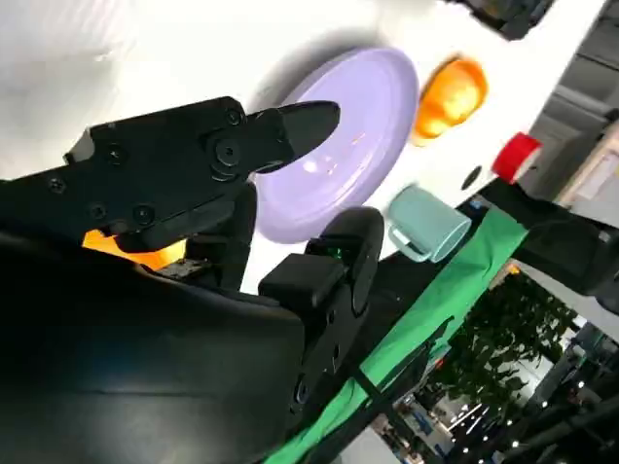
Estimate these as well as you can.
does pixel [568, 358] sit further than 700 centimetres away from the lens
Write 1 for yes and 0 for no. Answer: 0
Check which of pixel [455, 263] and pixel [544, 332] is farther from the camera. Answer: Pixel [544, 332]
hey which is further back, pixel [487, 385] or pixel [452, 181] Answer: Pixel [487, 385]
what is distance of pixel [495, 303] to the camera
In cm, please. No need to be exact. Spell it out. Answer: Four hundred eight centimetres
